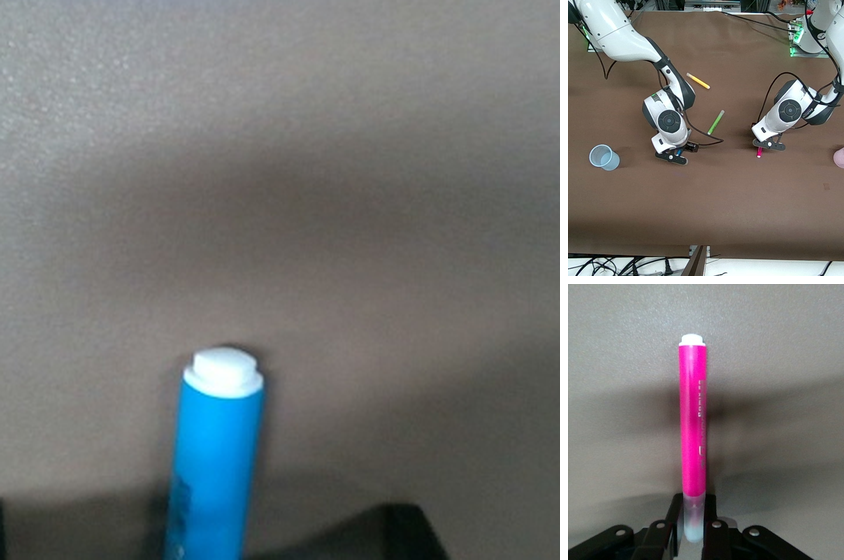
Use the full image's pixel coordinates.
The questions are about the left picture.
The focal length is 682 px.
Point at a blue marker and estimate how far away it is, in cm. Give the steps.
Location: (209, 555)
Opposite edges: (167, 517), (244, 528)
Apparent size = √((244 − 167)² + (528 − 517)²) = 78 px
True size ≈ 1.5 cm
Distance from the camera = focal length × true size / apparent size = 682 × 1.5 / 78 = 13.1 cm
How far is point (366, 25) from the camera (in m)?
0.13
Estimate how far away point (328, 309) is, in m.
0.14
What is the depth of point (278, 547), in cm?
14.6
